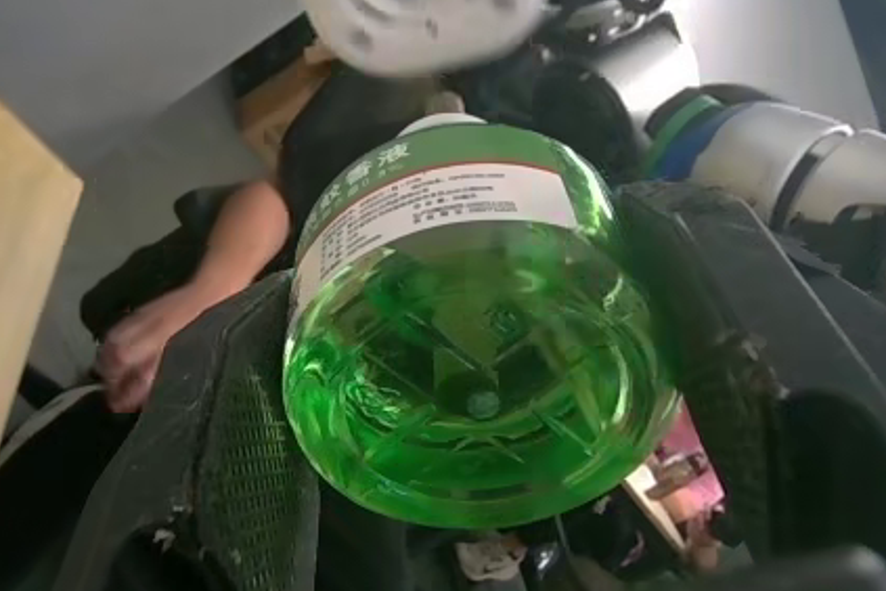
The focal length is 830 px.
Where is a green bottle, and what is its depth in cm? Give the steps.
Pixel: (478, 384)
Opposite edges: (393, 144), (524, 519)
Size in pixels = sqrt((524 - 393)**2 + (519 - 144)**2) = 397 px
Actual size ~ 4.8 cm
Distance = focal length * actual size / size in pixels = 830 * 4.8 / 397 = 10.0 cm
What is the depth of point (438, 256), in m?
0.084
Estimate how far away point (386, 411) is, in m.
0.094
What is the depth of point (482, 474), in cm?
9.8
